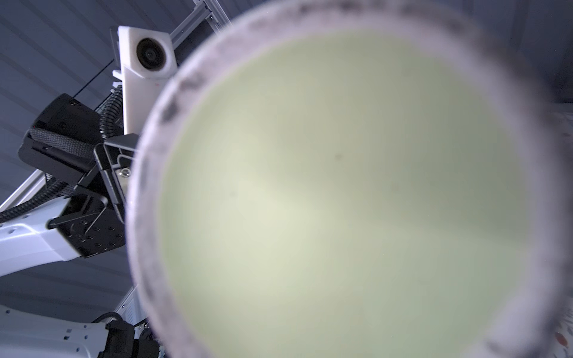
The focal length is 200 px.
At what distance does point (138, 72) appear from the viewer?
0.510 feet

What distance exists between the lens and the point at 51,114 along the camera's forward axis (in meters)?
0.181

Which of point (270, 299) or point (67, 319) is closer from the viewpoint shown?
point (270, 299)

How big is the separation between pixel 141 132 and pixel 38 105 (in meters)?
0.527

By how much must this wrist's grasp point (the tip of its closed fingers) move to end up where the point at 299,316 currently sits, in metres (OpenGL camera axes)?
(0.006, 0.023, 0.053)

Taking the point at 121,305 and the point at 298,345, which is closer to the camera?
the point at 298,345

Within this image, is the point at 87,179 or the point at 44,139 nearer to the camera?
the point at 44,139

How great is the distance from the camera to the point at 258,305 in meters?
0.047

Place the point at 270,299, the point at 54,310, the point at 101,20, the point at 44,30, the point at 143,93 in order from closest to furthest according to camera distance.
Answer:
the point at 270,299 → the point at 143,93 → the point at 44,30 → the point at 101,20 → the point at 54,310

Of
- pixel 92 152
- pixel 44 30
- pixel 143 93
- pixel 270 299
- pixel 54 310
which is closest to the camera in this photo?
pixel 270 299

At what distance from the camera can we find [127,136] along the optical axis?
15.2 cm

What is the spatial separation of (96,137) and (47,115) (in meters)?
0.036

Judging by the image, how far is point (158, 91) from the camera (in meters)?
0.174

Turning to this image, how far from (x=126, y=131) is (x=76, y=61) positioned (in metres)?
0.518

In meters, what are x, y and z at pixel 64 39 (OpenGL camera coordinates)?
(-0.491, 0.294, -0.464)

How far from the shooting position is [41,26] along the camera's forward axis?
43.9 cm

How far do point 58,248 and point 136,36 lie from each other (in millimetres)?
245

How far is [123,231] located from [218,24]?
655mm

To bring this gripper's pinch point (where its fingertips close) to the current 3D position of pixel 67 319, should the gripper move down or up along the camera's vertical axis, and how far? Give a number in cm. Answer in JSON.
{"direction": "down", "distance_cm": 35.8}

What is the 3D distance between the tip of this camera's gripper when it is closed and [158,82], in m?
0.177

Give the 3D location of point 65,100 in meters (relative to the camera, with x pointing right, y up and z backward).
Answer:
(-0.199, 0.066, -0.188)

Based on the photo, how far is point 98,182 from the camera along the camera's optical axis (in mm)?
225

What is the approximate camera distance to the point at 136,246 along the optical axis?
0.059 m

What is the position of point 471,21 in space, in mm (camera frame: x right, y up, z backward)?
(305, 223, -312)

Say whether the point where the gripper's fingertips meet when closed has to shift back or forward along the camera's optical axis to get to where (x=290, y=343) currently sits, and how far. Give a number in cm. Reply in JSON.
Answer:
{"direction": "back", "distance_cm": 3.7}

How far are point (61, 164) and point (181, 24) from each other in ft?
1.825

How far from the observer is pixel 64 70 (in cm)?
47.5
